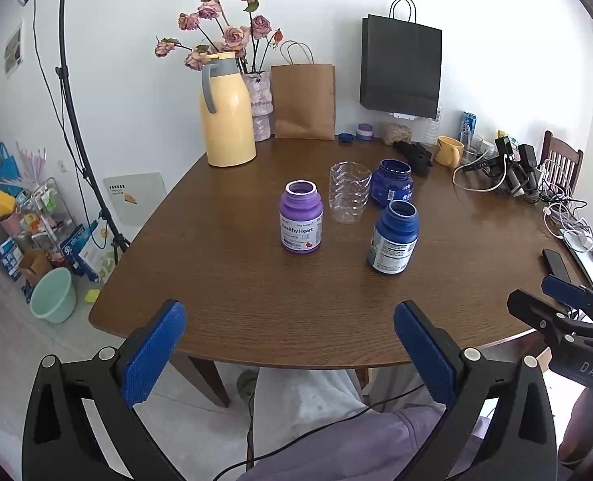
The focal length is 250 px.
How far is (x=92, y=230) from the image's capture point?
110.4cm

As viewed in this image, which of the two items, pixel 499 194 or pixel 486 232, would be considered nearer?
pixel 486 232

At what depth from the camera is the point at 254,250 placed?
38.8cm

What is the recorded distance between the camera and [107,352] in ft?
0.200

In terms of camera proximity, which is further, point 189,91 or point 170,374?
point 170,374

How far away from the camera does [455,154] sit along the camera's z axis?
0.595m

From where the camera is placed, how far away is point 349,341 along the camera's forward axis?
0.271m

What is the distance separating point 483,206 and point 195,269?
655mm

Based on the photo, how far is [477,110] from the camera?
2.251ft

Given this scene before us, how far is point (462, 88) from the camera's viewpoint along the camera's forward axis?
0.646 metres

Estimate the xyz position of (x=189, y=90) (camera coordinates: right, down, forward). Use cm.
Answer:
(-40.6, -57.4, 75.0)

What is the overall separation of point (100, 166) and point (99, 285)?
744mm

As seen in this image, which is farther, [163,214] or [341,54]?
[341,54]

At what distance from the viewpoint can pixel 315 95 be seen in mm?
702

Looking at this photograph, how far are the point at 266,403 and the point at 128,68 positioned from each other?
1219mm

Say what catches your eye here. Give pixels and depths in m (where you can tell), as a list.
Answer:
- yellow jug (227, 112): 0.535 m
- clear ribbed plastic cup (349, 194)
- purple bottle (301, 218): 0.337 m
- brown table (251, 296): 0.322 m

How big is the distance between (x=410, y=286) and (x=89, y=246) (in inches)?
61.12

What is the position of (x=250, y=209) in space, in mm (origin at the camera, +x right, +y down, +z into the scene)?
(-90, -60, 476)
